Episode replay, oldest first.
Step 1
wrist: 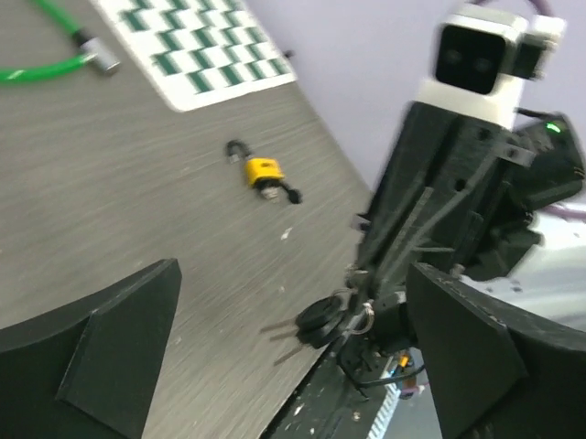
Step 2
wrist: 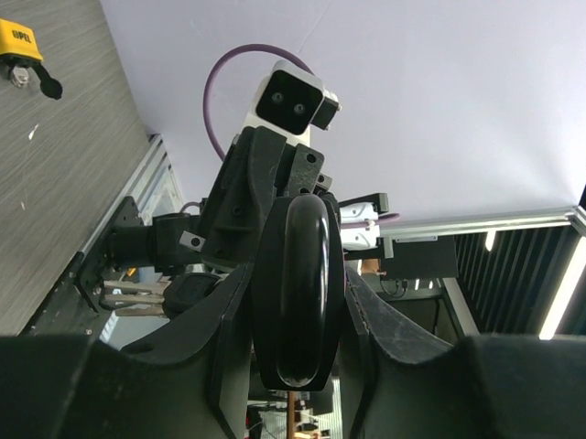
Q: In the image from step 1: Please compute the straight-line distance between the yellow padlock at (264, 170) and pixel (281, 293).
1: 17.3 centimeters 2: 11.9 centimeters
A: 1
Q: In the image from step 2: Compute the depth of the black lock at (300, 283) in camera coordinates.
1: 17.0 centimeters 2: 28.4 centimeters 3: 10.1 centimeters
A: 3
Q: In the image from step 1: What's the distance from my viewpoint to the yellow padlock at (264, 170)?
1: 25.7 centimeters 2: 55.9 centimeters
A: 2
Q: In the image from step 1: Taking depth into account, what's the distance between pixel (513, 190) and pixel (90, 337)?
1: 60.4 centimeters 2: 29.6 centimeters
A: 2
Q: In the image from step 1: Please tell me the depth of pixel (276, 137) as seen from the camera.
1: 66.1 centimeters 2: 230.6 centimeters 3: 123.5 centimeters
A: 1
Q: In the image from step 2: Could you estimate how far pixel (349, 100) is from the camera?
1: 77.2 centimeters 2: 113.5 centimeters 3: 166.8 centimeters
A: 1
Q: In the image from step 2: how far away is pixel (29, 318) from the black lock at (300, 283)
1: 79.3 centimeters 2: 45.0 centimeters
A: 2
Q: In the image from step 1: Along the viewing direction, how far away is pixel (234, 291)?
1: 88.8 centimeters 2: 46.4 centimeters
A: 2
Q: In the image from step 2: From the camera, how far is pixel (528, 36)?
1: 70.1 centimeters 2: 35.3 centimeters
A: 1
